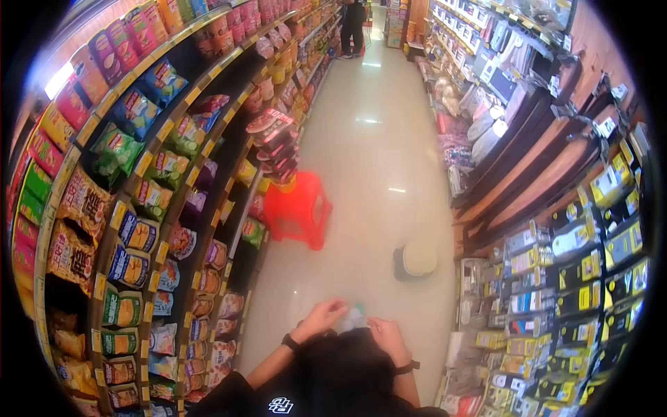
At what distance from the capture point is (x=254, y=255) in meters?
1.431

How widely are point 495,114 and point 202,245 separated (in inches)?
78.13

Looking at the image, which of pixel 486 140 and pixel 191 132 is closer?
pixel 191 132

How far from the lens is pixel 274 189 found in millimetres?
1262

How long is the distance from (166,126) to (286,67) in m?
1.234

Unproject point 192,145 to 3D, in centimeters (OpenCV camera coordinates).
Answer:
(-58.9, -24.9, 74.0)

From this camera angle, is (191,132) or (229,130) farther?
(229,130)

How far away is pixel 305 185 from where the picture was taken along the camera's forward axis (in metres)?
1.286

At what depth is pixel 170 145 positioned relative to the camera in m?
0.672

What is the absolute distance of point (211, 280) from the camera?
974 millimetres

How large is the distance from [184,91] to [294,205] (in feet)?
2.958

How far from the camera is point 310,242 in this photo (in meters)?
1.451

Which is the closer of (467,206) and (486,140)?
(486,140)

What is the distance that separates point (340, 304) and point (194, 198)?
860 millimetres

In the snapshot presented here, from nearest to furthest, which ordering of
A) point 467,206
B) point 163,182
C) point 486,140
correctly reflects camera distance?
point 163,182
point 486,140
point 467,206

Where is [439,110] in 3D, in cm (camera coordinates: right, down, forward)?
(120.3, -104.2, 199.0)

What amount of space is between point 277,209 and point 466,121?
6.876 feet

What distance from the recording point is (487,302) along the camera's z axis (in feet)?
3.160

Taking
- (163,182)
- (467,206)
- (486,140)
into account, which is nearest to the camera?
(163,182)

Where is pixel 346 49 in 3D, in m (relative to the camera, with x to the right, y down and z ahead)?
(0.250, -2.612, 2.914)

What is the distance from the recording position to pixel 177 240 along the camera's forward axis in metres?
0.741

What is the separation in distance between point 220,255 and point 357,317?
0.937m

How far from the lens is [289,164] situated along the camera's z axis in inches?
40.46
